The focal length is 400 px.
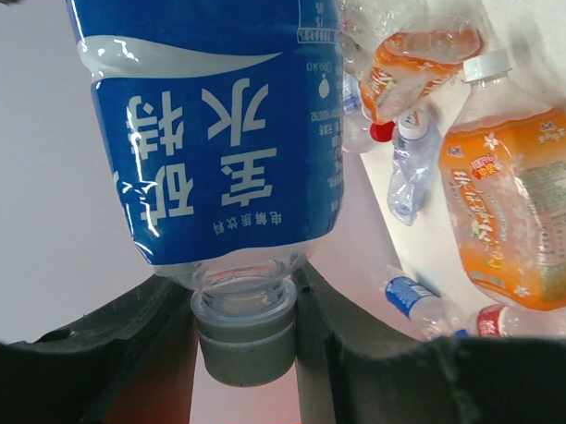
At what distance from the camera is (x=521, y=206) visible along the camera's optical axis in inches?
11.35

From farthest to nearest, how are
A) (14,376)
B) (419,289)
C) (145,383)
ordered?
1. (419,289)
2. (145,383)
3. (14,376)

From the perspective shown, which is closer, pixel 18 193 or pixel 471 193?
pixel 471 193

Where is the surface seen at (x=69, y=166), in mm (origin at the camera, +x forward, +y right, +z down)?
(704, -389, -83)

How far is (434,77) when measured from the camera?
39.1 cm

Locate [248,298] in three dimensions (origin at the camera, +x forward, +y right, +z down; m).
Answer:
(0.100, -0.009, 0.022)

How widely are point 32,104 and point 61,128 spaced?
0.070m

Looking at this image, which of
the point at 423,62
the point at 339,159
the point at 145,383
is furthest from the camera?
the point at 423,62

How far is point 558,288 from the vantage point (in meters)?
0.293

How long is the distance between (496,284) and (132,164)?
13.19 inches

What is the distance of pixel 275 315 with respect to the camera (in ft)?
0.333

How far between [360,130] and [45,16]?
61.9cm

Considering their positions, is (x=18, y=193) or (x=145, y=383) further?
(x=18, y=193)

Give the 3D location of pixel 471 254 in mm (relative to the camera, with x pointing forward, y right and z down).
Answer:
(358, 164, 37)

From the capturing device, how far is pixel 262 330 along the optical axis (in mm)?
101

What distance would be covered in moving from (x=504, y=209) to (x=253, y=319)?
0.883ft

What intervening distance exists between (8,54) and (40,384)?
87.6 cm

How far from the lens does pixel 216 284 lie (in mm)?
95

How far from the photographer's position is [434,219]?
56.2 cm

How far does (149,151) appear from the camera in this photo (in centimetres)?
7.7

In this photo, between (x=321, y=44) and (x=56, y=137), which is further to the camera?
(x=56, y=137)

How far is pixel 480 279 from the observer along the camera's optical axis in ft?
1.154

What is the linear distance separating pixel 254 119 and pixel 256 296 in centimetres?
4.5
